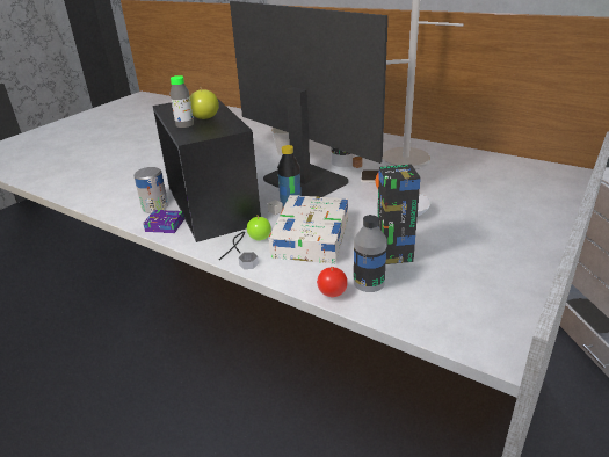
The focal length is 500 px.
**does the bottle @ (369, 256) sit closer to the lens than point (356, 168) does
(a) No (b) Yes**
b

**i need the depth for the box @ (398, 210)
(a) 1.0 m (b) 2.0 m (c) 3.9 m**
a

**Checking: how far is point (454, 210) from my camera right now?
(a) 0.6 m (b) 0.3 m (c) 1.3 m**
c

